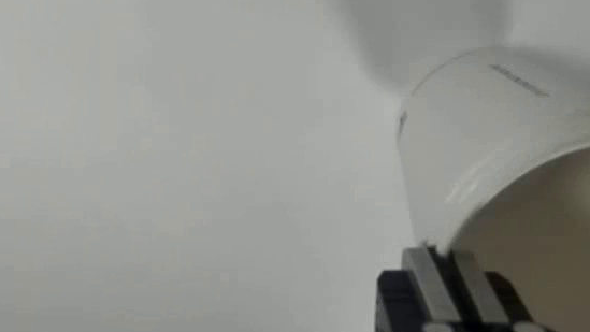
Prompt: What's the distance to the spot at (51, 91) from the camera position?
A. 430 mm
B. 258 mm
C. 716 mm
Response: B

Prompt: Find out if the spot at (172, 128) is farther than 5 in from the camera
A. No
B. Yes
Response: B

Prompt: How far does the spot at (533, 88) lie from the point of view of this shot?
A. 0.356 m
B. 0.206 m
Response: B

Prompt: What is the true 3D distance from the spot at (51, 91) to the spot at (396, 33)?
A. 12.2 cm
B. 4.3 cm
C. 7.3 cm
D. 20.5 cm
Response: A

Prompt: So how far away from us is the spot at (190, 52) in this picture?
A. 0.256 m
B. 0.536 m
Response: A

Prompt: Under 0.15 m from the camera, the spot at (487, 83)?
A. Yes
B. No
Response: B

